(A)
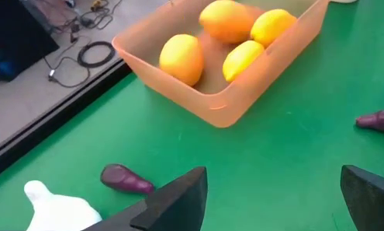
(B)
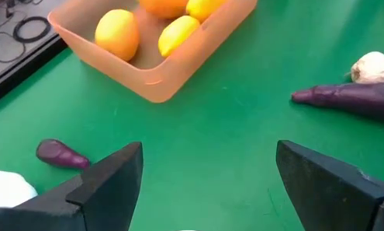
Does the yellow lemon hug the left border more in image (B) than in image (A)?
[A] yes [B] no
[A] yes
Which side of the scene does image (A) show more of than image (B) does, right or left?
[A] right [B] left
[B] left
